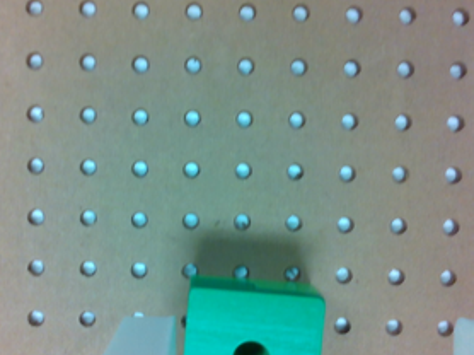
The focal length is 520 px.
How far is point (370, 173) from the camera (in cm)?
25.3
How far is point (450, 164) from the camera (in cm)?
25.3
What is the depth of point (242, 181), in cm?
25.4
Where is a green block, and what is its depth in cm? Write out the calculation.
Location: (253, 349)
Endpoints: (186, 340), (320, 348)
Span in the image = √((320 - 186)² + (348 - 340)²) = 134 px
Actual span ≈ 5.8 cm
Distance = focal length · actual span / span in the image = 520 · 5.8 / 134 = 22.5 cm
